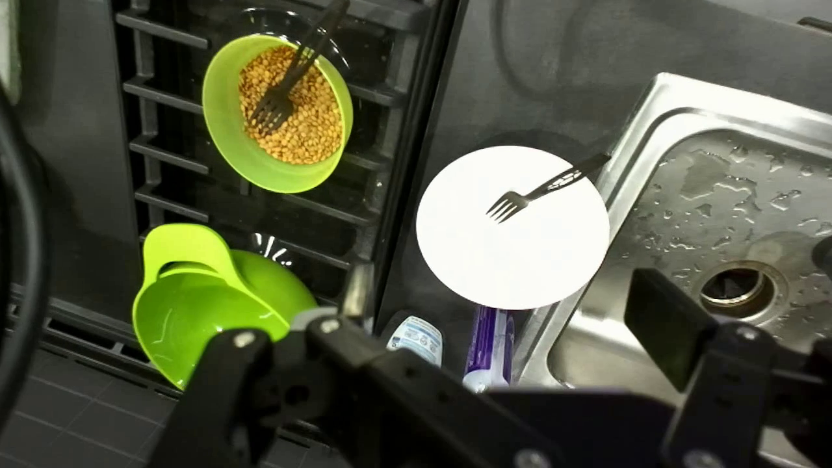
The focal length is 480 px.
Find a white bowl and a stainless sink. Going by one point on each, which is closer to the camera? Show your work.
White bowl: pixel (481, 260), depth ≈ 50.9 cm
Stainless sink: pixel (721, 101), depth ≈ 41.5 cm
Comparison: 41.5 < 50.9
Answer: stainless sink
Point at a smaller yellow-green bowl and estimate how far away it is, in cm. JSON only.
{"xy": [224, 117], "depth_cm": 39.0}
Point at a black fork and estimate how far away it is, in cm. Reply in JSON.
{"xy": [549, 185], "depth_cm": 43.0}
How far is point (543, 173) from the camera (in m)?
0.43
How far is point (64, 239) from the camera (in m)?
0.57
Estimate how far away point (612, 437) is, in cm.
8.4
